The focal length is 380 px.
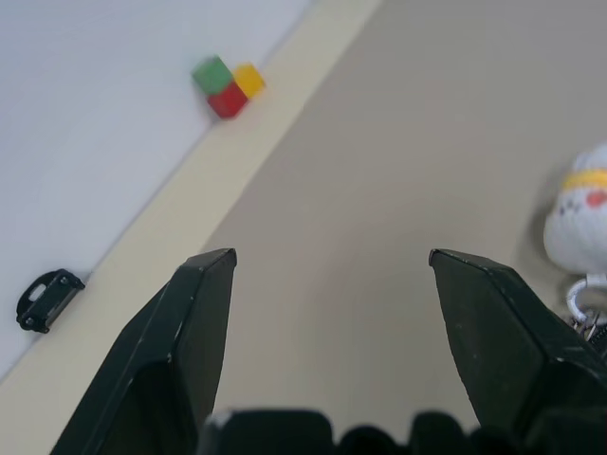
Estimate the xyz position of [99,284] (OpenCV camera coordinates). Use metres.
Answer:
(-0.290, 0.079, 0.532)

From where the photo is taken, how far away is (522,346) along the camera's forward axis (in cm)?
6.4

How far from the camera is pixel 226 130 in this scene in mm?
640

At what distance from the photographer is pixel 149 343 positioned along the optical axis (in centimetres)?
6.2

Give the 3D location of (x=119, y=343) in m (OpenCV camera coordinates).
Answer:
(-0.031, 0.019, 0.063)

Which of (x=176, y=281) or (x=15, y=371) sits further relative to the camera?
(x=15, y=371)

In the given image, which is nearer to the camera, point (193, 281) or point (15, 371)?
point (193, 281)

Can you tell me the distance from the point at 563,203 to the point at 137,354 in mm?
227

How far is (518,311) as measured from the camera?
0.220ft

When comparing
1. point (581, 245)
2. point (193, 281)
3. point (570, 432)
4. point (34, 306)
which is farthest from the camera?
point (34, 306)

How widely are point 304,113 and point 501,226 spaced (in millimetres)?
342

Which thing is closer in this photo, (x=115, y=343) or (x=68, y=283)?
(x=115, y=343)

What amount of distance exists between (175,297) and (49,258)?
1.733 ft

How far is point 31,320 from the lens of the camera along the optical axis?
45.6 centimetres

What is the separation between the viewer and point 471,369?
0.261ft

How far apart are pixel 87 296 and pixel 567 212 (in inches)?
22.25

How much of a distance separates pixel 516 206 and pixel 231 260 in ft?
0.751

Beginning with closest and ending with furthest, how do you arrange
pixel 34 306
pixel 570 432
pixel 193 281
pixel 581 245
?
pixel 570 432 < pixel 193 281 < pixel 581 245 < pixel 34 306

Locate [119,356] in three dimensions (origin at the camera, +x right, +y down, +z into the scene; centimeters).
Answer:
(-3.0, 2.1, 6.2)

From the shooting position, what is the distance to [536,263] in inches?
9.05

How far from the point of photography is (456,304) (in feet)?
0.295

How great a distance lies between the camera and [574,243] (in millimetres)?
201

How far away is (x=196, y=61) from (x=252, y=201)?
0.902 ft
